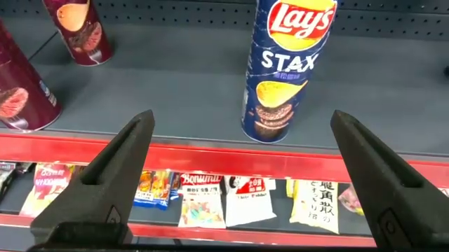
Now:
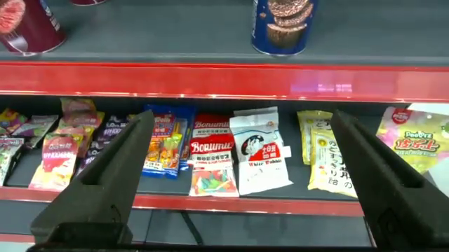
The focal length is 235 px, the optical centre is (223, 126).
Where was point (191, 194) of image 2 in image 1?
[180, 224]
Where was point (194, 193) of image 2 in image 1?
[183, 223]
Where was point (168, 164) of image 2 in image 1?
[159, 194]
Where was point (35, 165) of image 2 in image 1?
[26, 191]
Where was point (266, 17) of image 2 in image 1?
[254, 115]
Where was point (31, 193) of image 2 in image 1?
[22, 219]
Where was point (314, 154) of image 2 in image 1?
[297, 187]
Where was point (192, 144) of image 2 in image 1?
[182, 175]
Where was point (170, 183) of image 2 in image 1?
[160, 213]
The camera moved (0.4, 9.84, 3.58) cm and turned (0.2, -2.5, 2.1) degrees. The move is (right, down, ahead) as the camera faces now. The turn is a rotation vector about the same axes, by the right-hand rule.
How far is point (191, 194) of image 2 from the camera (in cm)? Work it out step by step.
In image 1: (180, 224)
Lens distortion: small
Corrected for the turn = (180, 224) rotated by (-0.2, 2.5, -2.1) degrees = (194, 226)
Disparity in y = 226 - 194 = 32 px
Pixels from centre = 226 - 126 = 100 px
Depth = (focal length · move down - pixels from centre · move ahead) / disparity = (235 · 9.84 - 100 · 3.58) / 32 = (2312.4 - 358) / 32 = 1954.4 / 32 = 61.1 cm
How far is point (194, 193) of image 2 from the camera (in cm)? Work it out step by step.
In image 1: (183, 223)
Lens distortion: small
Corrected for the turn = (183, 223) rotated by (-0.2, 2.5, -2.1) degrees = (197, 225)
Disparity in y = 225 - 193 = 32 px
Pixels from centre = 225 - 126 = 99 px
Depth = (focal length · move down - pixels from centre · move ahead) / disparity = (235 · 9.84 - 99 · 3.58) / 32 = (2312.4 - 354.42) / 32 = 1957.98 / 32 = 61.2 cm
